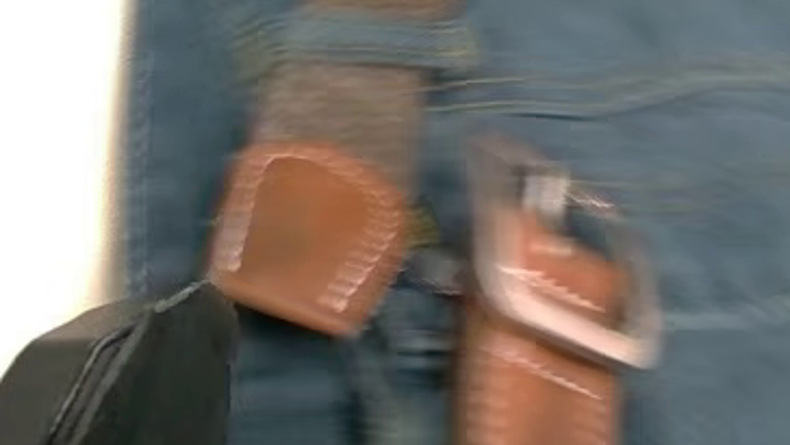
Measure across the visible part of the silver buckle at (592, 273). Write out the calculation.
Real size ~ 4.3 cm
Edges: (473, 210), (659, 309)
Apparent size = sqrt((659 - 473)**2 + (309 - 210)**2) = 211 px
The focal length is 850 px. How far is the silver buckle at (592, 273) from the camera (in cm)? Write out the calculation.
Depth = focal length * real size / apparent size = 850 * 4.3 / 211 = 17.3 cm
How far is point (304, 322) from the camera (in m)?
0.14
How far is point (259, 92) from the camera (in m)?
0.18
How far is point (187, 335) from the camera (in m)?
0.09
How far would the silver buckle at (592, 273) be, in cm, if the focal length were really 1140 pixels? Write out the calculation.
Depth = focal length * real size / apparent size = 1140 * 4.3 / 211 = 23.2 cm
